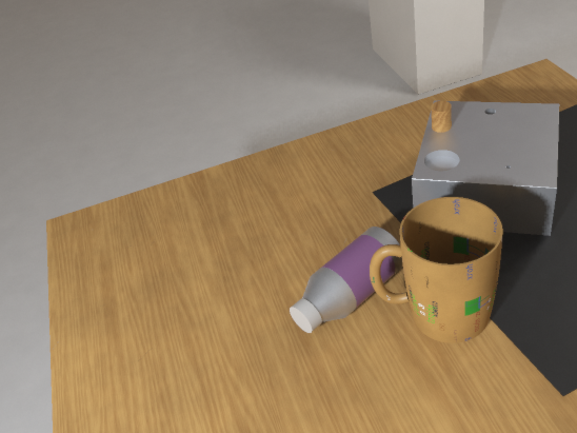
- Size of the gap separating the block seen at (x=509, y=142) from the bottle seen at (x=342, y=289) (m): 0.065m
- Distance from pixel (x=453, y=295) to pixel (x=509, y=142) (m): 0.231m
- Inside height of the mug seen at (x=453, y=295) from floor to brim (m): 0.104m
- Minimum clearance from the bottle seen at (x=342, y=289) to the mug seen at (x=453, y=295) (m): 0.015m
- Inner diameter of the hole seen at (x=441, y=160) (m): 0.037m
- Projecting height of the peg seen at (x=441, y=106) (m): 0.027m
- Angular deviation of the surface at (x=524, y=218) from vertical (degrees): 0 deg
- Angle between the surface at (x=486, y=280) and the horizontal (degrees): 88 deg
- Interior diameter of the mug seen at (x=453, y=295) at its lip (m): 0.080m
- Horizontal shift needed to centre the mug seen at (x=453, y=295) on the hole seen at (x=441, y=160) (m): 0.154m
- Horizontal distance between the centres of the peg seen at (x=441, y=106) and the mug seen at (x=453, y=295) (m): 0.217m
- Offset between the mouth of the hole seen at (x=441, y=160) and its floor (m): 0.008m
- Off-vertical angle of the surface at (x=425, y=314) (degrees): 5 deg
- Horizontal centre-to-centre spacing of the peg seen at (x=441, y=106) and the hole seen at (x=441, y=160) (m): 0.063m
